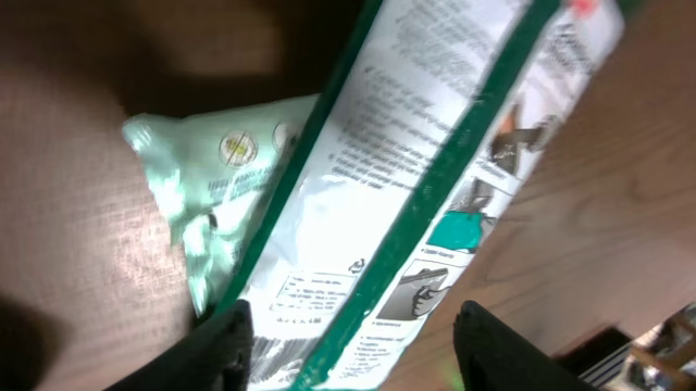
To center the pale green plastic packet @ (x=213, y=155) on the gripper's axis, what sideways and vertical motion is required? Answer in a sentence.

Go 4.7 cm to the left and 3.1 cm up.

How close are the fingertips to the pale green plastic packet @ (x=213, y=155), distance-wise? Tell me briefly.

About 7.2 cm straight-line.

